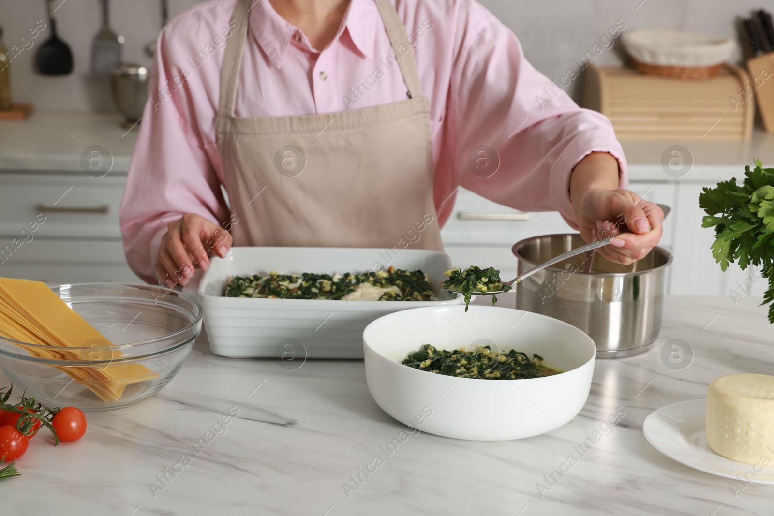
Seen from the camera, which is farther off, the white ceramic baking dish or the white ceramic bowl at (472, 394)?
white ceramic baking dish

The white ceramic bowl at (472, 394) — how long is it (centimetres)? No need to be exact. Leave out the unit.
23

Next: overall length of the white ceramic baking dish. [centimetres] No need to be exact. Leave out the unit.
27

